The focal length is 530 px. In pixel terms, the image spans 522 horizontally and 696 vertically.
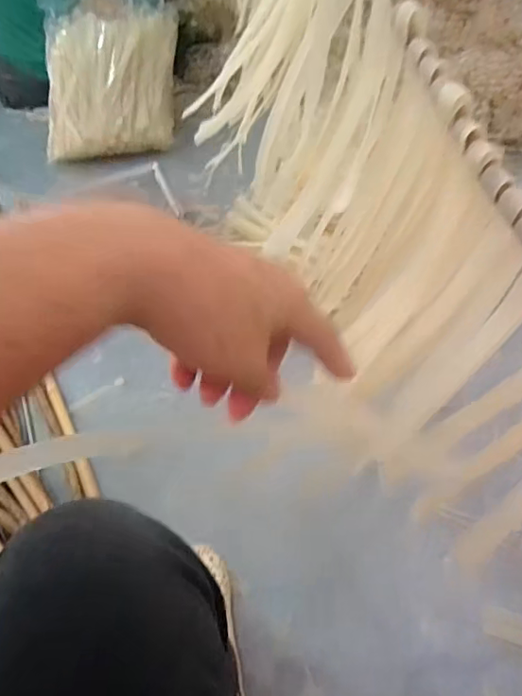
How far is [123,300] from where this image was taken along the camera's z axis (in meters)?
0.182

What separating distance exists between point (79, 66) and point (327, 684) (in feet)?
4.791

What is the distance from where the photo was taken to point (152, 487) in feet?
2.738

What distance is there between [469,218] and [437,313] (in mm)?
84

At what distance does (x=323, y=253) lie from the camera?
55.2 cm

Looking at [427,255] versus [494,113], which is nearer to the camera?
[427,255]

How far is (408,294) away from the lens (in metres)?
0.458

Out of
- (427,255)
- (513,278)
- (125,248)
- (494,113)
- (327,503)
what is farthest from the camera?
(494,113)

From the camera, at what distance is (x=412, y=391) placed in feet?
1.619

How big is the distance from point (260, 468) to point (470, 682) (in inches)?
15.13

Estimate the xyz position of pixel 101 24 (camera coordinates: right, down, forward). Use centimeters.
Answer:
(-41.2, -83.7, 134.2)

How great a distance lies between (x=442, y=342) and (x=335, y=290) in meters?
0.140

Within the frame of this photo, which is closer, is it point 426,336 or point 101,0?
point 426,336

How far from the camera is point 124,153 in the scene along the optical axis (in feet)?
4.669

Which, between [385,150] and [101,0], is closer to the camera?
[385,150]

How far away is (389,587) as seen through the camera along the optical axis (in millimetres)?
744

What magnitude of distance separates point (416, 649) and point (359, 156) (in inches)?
24.35

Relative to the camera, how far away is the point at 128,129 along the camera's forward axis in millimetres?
1394

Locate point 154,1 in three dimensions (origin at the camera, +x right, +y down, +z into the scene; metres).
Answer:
(-0.282, -0.918, 1.378)

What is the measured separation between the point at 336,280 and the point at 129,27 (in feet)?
3.874

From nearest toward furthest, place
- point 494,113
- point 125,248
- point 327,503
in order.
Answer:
point 125,248 < point 327,503 < point 494,113

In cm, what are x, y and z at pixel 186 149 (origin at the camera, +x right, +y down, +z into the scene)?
(-20.2, -53.8, 141.9)

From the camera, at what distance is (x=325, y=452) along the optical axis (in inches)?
32.31
